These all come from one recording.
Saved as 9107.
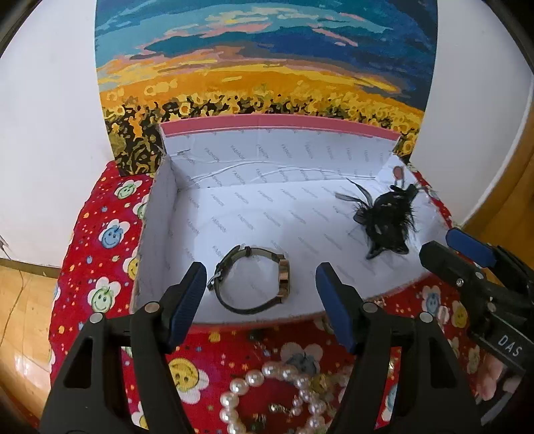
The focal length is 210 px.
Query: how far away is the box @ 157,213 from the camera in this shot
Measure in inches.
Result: 6.6
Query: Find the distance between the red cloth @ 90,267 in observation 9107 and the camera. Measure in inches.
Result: 6.2
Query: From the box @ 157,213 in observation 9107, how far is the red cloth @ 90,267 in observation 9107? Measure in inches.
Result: 4.1
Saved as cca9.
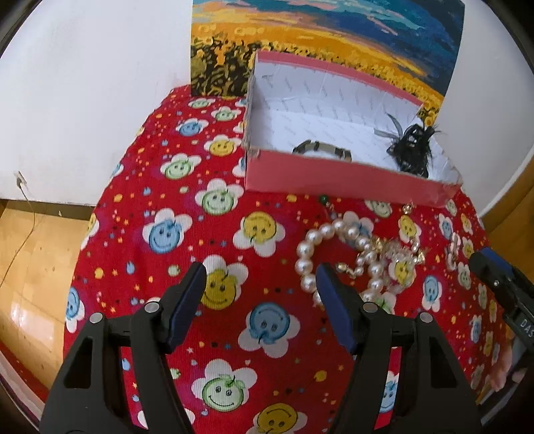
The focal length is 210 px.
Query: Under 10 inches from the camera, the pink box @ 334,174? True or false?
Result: true
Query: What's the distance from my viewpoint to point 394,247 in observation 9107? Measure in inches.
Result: 6.5
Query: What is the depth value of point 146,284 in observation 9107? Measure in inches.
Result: 4.9
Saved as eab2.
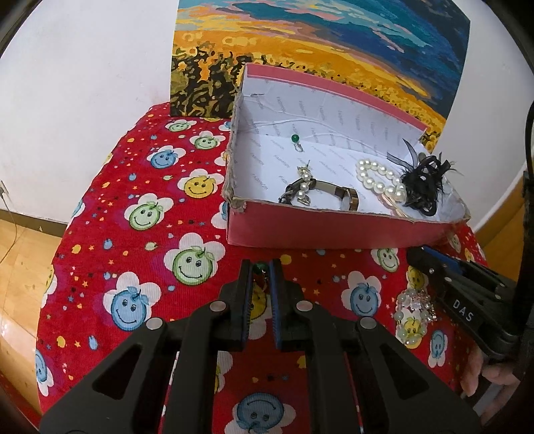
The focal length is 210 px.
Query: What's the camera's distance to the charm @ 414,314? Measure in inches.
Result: 5.0
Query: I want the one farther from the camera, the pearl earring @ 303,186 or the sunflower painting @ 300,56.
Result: sunflower painting
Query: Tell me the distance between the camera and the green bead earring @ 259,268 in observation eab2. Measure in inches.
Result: 5.2
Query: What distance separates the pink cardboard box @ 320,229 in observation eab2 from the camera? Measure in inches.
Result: 5.1
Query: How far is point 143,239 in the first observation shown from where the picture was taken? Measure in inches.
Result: 5.3
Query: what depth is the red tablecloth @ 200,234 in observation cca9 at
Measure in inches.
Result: 6.2
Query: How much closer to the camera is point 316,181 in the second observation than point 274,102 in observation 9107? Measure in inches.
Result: 2.2
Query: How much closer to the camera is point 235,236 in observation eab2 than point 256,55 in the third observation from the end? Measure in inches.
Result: 2.0
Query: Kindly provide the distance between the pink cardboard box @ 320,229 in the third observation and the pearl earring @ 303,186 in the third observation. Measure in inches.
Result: 2.5
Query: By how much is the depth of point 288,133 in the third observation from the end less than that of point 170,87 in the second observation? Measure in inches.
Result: 4.9
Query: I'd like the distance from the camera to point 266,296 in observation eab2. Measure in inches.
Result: 5.0
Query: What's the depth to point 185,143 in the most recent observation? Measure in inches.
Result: 8.5
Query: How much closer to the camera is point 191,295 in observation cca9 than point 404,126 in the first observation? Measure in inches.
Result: 6.7
